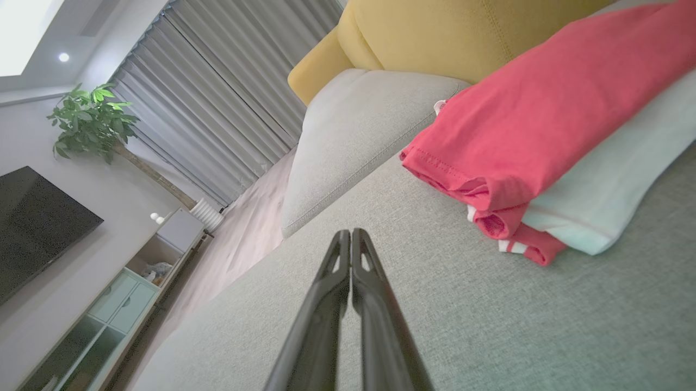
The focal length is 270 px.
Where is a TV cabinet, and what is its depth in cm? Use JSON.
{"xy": [135, 277], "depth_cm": 203.9}
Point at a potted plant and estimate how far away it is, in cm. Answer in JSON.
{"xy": [92, 125], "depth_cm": 250.2}
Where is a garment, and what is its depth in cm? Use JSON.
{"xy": [544, 131], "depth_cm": 15.1}
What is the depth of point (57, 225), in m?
1.993
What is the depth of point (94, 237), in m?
2.266
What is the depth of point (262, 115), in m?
3.474
